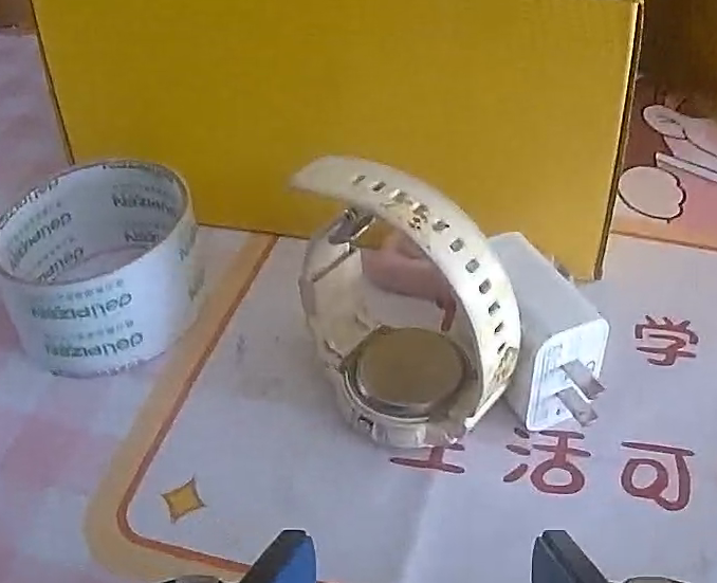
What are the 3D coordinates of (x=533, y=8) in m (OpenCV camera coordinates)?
(0.057, -0.095, 0.247)

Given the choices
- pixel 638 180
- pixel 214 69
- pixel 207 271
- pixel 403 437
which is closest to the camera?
pixel 403 437

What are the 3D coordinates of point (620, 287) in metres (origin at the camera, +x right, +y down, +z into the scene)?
(0.106, -0.003, 0.308)

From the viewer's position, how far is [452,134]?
29.0 centimetres

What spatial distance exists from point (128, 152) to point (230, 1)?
0.310ft

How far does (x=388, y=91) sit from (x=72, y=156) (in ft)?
0.523

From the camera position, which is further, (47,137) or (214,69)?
(47,137)

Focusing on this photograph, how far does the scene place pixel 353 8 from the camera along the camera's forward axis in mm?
265

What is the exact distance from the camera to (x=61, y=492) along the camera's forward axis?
246mm

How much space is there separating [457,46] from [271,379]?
5.28 inches

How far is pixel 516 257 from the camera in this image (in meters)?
0.257

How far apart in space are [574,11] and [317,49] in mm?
93

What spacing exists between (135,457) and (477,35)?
0.184m

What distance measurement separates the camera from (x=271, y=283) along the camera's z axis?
1.052ft

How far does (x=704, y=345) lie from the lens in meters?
0.280

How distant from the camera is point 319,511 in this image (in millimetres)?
236

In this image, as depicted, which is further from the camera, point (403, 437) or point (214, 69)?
point (214, 69)

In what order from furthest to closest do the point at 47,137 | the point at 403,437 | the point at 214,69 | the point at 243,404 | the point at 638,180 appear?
the point at 47,137 → the point at 638,180 → the point at 214,69 → the point at 243,404 → the point at 403,437

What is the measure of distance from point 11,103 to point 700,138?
42.4 cm

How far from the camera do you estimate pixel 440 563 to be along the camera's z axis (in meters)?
0.220

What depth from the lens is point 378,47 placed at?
27.3 centimetres

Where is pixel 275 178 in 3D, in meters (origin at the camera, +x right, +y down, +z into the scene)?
(-0.035, -0.047, 0.326)

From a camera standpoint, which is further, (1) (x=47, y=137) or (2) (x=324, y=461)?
(1) (x=47, y=137)
